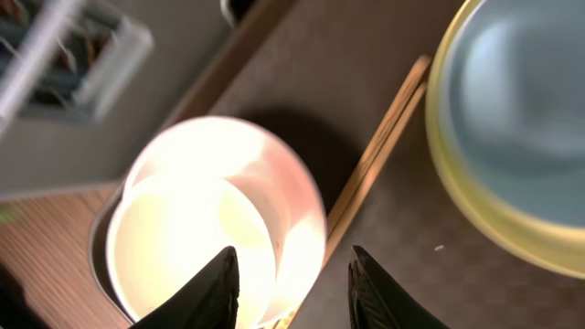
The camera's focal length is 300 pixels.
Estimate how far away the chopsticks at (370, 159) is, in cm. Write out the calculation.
Actual size: about 1.4 cm
Edges: (362, 155), (382, 166)
Size in pixels = sqrt((382 - 362)^2 + (166 - 155)^2) = 23 px
Depth = focal length * actual size / size in pixels = 300 * 1.4 / 23 = 18.3 cm
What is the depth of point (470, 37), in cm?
16.9
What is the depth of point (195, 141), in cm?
15.7
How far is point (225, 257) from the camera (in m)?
0.083
